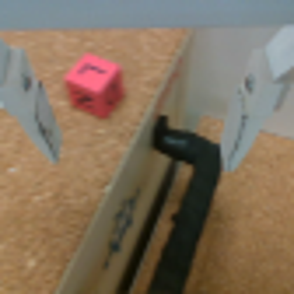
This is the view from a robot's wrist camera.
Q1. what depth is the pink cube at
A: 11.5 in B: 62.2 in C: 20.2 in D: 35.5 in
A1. A

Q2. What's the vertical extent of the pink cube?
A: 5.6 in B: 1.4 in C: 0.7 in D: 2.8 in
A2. B

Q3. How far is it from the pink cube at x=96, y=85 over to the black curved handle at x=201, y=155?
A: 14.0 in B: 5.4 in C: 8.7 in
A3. B

